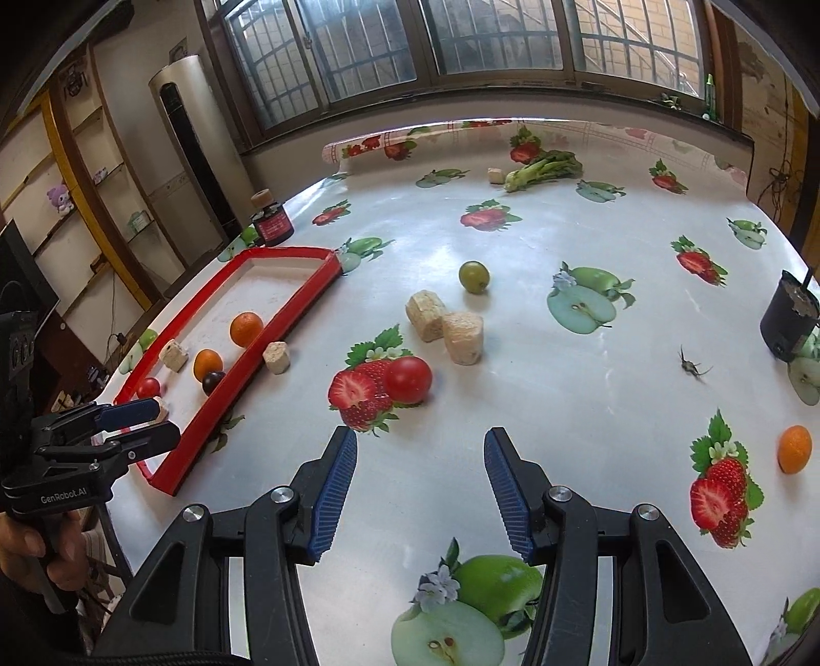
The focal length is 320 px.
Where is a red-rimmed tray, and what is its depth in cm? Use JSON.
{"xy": [303, 295], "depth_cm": 28.8}
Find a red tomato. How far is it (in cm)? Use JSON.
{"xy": [408, 379], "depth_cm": 19.8}
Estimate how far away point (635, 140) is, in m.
0.36
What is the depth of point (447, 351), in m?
0.23
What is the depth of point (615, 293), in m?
0.23
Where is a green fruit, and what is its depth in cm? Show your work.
Location: (474, 277)
Opposite edges: (458, 271), (489, 283)
Span in pixels = sqrt((489 - 458)^2 + (283 - 271)^2) = 33 px
Physical span: about 2.8 cm
Distance from the camera = focal length * physical span / span in pixels = 320 * 2.8 / 33 = 27.2 cm
